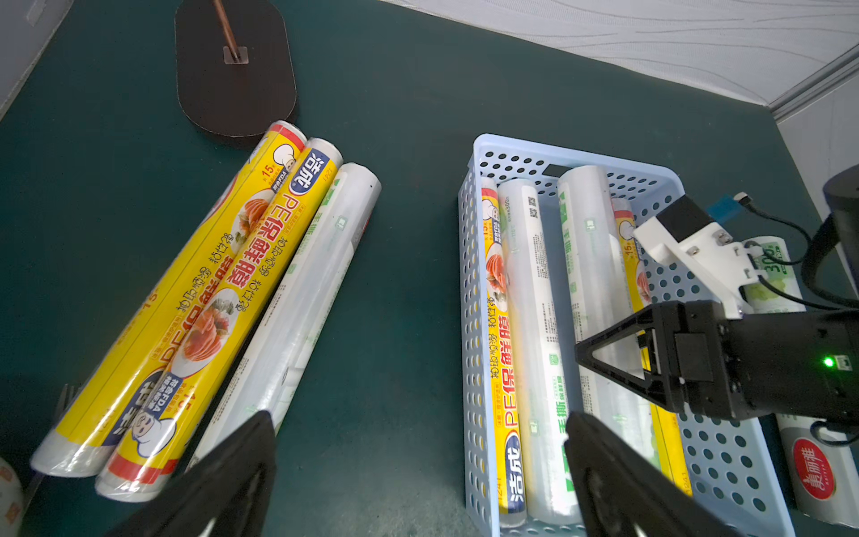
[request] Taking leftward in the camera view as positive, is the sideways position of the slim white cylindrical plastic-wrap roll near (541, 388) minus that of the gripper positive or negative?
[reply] negative
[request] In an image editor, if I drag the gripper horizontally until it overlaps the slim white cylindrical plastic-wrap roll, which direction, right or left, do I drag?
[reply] right
